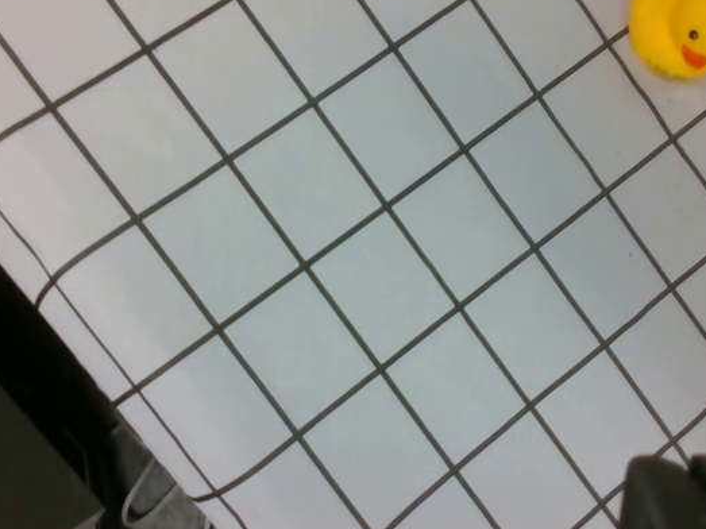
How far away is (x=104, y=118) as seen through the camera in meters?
0.281

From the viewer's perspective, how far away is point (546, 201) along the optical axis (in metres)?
0.322

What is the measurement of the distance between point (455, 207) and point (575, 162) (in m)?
0.055

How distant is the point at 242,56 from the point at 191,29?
0.020m

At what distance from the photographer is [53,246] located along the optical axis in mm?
276

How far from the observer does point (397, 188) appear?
30.6cm

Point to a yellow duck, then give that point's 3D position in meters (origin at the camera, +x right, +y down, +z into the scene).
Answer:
[690, 18], at (0.126, -0.092, 0.311)

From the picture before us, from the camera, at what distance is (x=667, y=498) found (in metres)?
0.097

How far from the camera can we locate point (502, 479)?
0.306 m

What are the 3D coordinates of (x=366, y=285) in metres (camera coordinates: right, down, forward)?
(0.005, 0.008, 0.300)

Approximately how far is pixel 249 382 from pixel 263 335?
1.7 centimetres

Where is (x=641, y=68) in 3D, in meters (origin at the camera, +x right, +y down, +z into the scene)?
(0.117, -0.080, 0.338)

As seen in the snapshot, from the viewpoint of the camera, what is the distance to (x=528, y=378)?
313 millimetres

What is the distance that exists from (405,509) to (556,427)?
68mm

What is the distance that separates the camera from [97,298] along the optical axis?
277 millimetres
